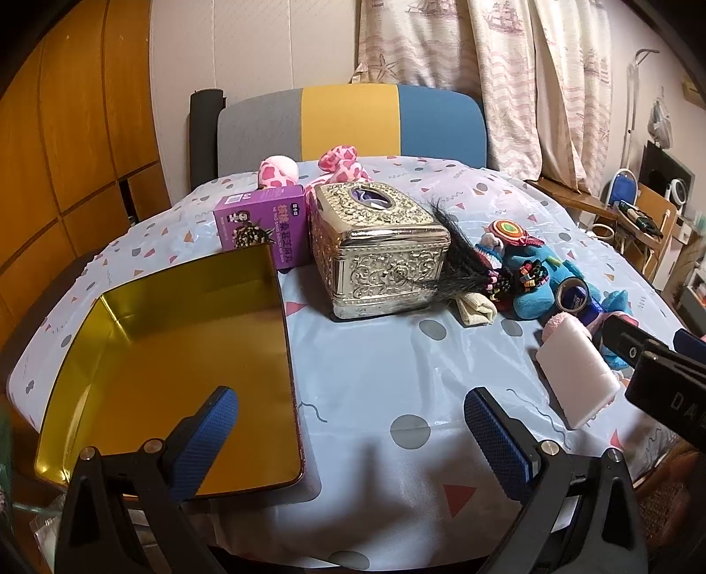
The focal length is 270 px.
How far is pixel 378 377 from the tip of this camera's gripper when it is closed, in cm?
10.6

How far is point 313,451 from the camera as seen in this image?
179mm

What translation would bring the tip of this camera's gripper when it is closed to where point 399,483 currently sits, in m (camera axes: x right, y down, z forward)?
(0.034, 0.087, 0.028)

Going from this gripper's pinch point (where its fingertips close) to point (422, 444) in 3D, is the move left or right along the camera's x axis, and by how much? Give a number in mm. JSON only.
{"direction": "right", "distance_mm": 54}

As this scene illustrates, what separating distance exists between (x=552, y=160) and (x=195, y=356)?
147.5 cm

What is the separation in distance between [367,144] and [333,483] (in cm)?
104.0

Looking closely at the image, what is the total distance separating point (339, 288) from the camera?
25.5 cm

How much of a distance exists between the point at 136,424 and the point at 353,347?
234 mm

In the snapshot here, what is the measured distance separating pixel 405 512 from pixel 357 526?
1.30 inches

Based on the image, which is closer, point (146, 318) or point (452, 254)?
point (452, 254)

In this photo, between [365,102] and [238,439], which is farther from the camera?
[365,102]

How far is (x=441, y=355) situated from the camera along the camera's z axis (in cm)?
24.9

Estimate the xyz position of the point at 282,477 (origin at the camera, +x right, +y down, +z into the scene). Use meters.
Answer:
(-0.049, 0.121, 0.163)

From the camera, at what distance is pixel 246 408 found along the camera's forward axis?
20.7 cm

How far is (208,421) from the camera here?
82mm

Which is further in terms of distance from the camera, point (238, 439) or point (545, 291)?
point (545, 291)

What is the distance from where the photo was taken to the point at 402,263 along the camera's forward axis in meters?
0.25

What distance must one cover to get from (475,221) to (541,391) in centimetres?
39.7

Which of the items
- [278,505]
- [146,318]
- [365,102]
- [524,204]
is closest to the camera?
[278,505]

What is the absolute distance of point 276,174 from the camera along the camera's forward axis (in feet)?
1.27

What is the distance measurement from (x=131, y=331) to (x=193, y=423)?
1.029ft

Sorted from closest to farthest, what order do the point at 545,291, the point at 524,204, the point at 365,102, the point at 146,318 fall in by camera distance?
the point at 545,291
the point at 146,318
the point at 524,204
the point at 365,102

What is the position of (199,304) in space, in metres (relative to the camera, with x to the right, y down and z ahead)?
(-0.196, -0.005, 0.313)

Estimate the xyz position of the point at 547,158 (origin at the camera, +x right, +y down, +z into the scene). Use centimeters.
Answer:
(93.0, -71.0, 88.0)

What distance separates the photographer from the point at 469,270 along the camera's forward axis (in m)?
0.27

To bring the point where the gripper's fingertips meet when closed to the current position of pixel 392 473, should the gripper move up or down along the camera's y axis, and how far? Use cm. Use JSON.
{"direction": "down", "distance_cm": 8.2}

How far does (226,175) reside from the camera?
95.3cm
